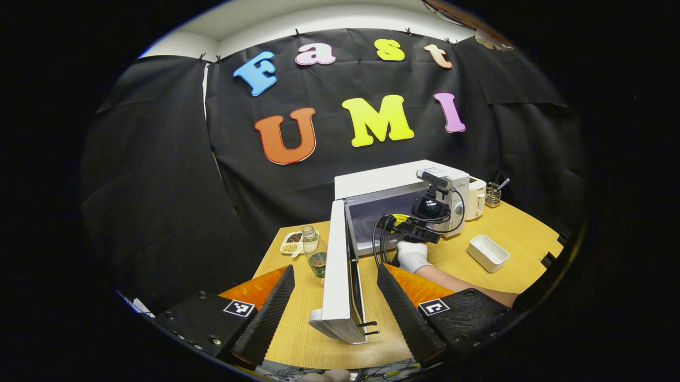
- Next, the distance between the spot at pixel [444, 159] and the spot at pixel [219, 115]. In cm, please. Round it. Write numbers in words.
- one hundred twenty-nine centimetres
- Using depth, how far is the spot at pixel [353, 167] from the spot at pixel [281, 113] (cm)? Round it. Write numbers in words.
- forty-eight centimetres
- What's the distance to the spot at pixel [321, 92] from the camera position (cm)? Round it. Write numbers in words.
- seventy-four centimetres
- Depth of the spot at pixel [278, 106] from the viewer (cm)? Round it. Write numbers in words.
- seventy-three centimetres
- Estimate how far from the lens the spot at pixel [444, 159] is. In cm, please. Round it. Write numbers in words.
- eighty-six centimetres
